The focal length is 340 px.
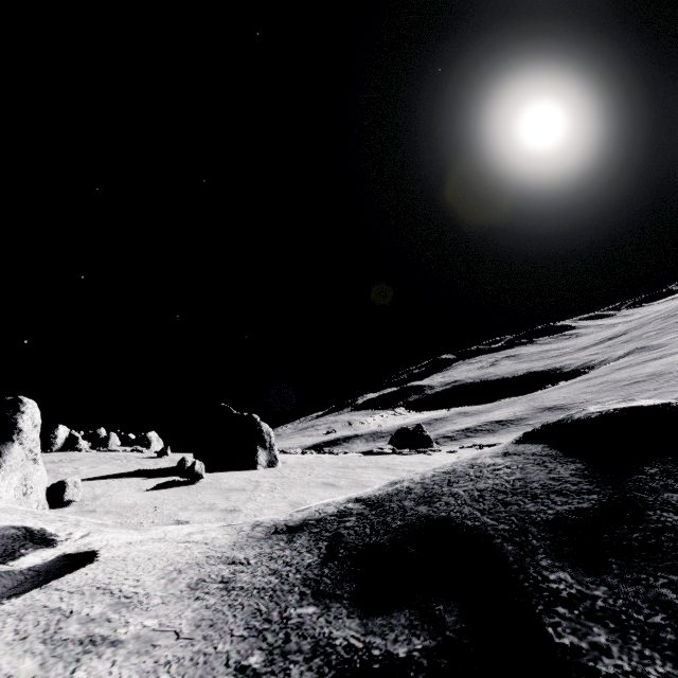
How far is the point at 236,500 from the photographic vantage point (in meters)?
7.96

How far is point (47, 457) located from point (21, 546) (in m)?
17.6

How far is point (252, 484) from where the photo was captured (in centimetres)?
985

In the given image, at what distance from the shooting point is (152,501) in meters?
7.93

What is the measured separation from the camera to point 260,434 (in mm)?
13875

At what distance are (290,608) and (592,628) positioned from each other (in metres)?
1.84

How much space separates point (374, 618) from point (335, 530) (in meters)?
1.10

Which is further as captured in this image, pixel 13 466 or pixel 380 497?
pixel 13 466

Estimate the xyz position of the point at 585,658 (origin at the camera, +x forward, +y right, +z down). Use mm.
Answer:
(1607, 1168, 1514)

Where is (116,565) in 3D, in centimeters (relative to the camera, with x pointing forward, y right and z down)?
(307, -202, 205)

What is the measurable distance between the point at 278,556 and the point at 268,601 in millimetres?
572

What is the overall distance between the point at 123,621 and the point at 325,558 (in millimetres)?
1498

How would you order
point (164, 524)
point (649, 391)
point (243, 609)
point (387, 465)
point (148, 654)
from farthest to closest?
1. point (649, 391)
2. point (387, 465)
3. point (164, 524)
4. point (243, 609)
5. point (148, 654)

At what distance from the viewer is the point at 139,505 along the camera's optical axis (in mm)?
7559

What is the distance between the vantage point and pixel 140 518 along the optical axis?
6.66 meters

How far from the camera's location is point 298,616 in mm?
2354

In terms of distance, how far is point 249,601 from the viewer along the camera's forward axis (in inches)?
100

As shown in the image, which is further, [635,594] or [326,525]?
[326,525]

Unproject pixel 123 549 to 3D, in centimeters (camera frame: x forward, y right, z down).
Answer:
(342, -217, 212)

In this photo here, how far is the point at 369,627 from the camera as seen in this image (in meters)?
2.17

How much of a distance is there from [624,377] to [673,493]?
84.5m

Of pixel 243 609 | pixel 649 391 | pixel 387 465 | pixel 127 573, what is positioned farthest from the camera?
pixel 649 391

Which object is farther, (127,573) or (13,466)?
(13,466)
